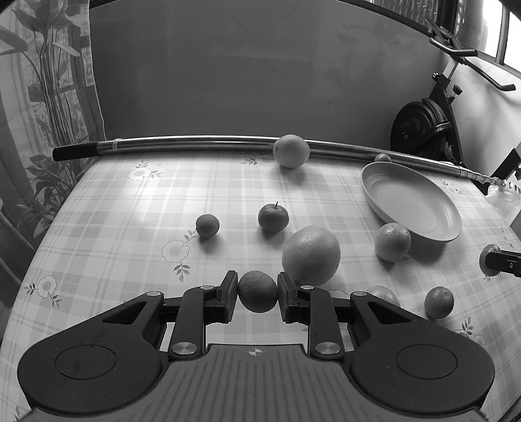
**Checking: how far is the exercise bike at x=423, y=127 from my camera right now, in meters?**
1.018 meters

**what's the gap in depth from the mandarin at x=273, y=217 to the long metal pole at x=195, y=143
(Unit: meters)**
0.134 meters

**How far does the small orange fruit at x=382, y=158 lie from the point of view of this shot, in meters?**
0.410 meters

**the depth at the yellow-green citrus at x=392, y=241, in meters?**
0.245 meters

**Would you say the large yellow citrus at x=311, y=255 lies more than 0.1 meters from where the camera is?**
yes

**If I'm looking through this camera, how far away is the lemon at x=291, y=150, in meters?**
0.363 meters

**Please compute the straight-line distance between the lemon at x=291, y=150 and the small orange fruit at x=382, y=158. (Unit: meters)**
0.192 meters

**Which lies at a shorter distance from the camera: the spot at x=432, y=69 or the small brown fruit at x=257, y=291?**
the small brown fruit at x=257, y=291

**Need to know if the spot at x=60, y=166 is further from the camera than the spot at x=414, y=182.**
yes

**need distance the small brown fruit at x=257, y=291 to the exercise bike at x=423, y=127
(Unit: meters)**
1.383 meters

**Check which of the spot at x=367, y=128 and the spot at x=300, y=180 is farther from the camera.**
the spot at x=367, y=128

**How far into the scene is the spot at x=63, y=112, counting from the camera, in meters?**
0.515 meters

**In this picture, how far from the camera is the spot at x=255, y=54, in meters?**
1.083 meters

